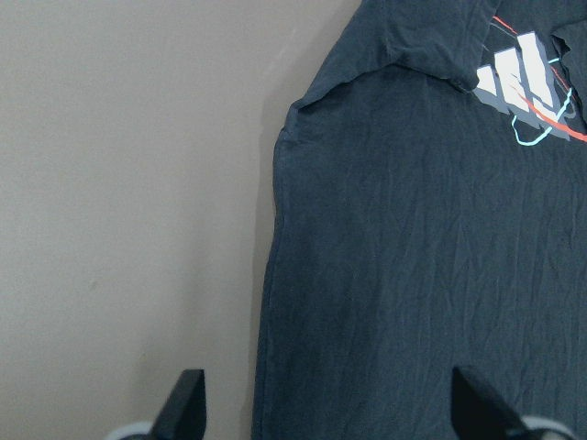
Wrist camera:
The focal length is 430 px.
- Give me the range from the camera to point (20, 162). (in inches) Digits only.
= 9
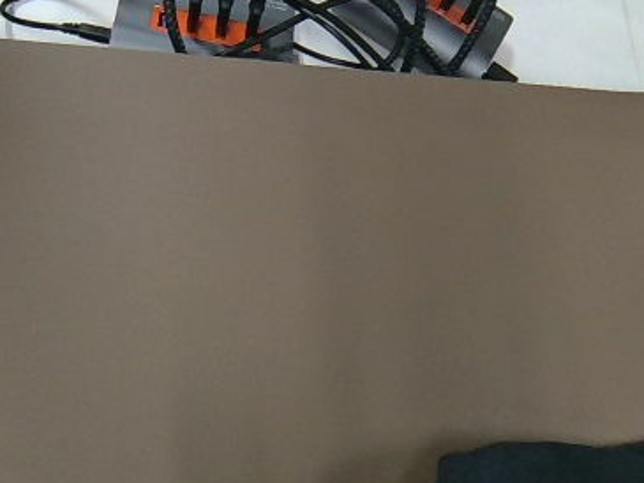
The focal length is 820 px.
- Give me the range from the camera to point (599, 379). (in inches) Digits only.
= 14
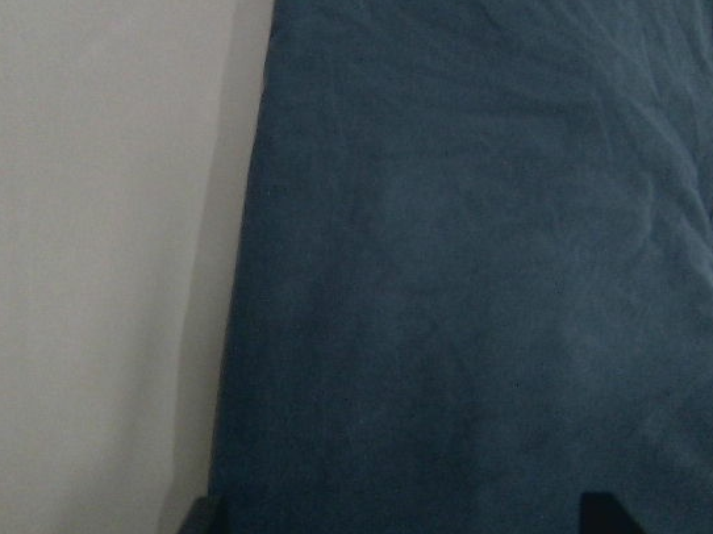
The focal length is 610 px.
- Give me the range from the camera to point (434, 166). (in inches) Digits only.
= 11
